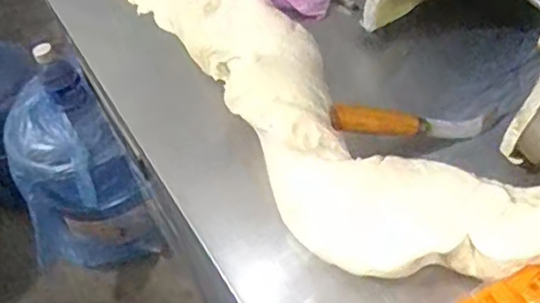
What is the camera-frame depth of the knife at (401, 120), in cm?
61.5
